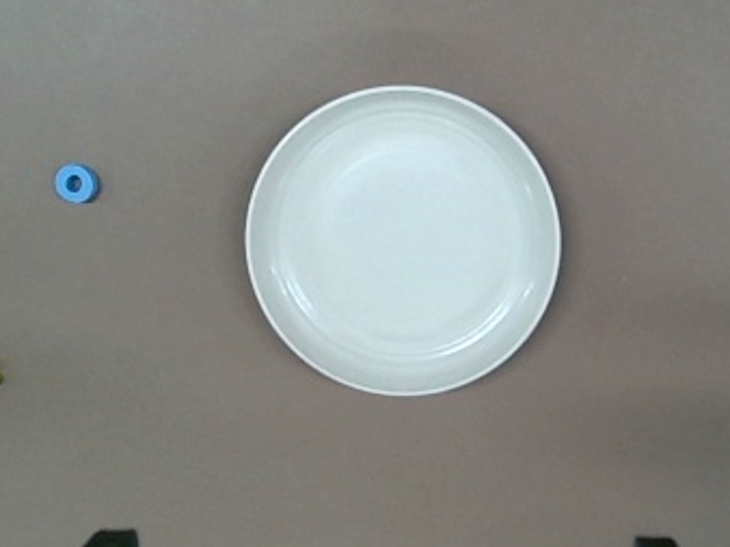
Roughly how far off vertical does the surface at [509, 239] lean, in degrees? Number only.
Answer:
71
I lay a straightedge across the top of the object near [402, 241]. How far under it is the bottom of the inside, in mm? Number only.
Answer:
18
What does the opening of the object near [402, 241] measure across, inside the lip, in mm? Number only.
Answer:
187
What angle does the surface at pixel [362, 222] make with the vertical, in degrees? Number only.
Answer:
88
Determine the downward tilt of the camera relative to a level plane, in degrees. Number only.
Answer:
76
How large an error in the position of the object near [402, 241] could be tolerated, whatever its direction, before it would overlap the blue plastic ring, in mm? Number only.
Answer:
104
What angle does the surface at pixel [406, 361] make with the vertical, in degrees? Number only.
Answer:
68
